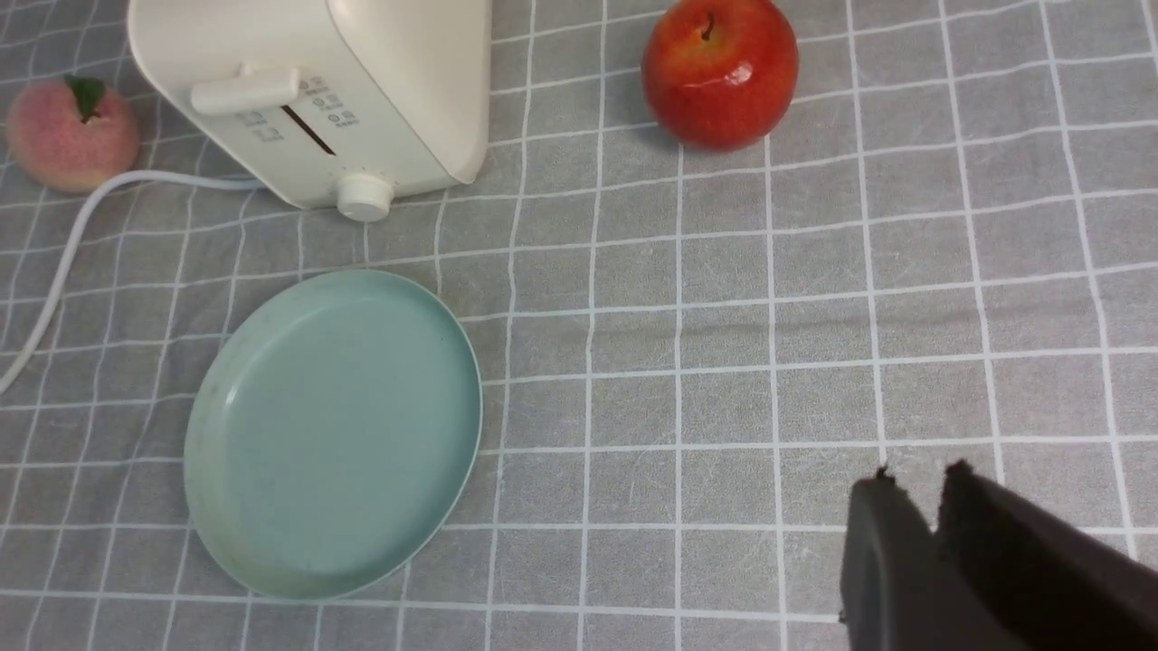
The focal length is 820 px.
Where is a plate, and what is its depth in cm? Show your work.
Position in the image: (336, 419)
Opposite edges: (238, 581), (426, 290)
Span in pixels = sqrt((426 - 238)**2 + (581 - 290)**2) = 346 px
Real span ~ 18.7 cm
Depth = focal length * real span / span in pixels = 820 * 18.7 / 346 = 44.3 cm
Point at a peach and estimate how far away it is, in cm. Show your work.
Position in the image: (74, 138)
Opposite edges: (18, 162), (124, 100)
Span in pixels = sqrt((124 - 18)**2 + (162 - 100)**2) = 123 px
Real span ~ 8.0 cm
Depth = focal length * real span / span in pixels = 820 * 8.0 / 123 = 53.3 cm
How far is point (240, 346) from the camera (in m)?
0.500
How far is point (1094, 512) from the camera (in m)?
0.348
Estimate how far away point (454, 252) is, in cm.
49.1
